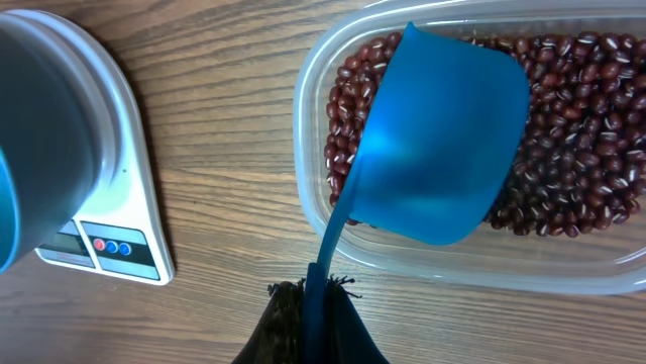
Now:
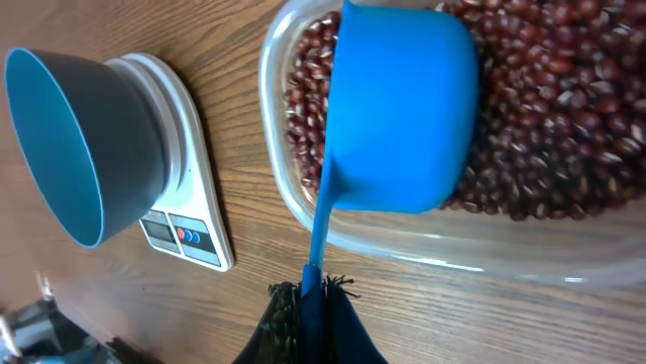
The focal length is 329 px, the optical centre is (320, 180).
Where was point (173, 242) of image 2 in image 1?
[83, 254]
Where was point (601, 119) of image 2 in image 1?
[600, 160]
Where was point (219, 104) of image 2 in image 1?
[168, 93]
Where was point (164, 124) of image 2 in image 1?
[96, 115]
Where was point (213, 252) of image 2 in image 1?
[151, 264]
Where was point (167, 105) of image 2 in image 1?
[99, 90]
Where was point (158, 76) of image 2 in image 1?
[82, 50]
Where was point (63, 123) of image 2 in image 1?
out of view
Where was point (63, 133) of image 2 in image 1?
out of view
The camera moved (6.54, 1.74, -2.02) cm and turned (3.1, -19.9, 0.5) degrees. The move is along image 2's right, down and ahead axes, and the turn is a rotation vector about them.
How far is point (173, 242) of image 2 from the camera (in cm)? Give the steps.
Match in image 1: (83, 254)
Lens distortion: small
Without the rotation = (83, 254) rotated by (-3.1, 19.9, -0.5) degrees = (225, 261)
Shift in x = 225 − 173 = 52 px
Pixels from centre = 225 − 320 = -95 px
Depth = (focal length × move right − pixels from centre × move ahead) ÷ shift = (329 × 6.54 − (-95) × (-2.02)) ÷ 52 = (2151.66 − 191.9) ÷ 52 = 1959.76 ÷ 52 = 37.7 cm
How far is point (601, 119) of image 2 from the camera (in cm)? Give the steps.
Match in image 1: (600, 160)
Lens distortion: small
Without the rotation = (600, 160) rotated by (-3.1, 19.9, -0.5) degrees = (895, 168)
Shift in x = 895 − 601 = 294 px
Pixels from centre = 895 − 320 = 575 px
Depth = (focal length × move right − pixels from centre × move ahead) ÷ shift = (329 × 6.54 − 575 × (-2.02)) ÷ 294 = (2151.66 − (-1161.5)) ÷ 294 = 3313.16 ÷ 294 = 11.3 cm
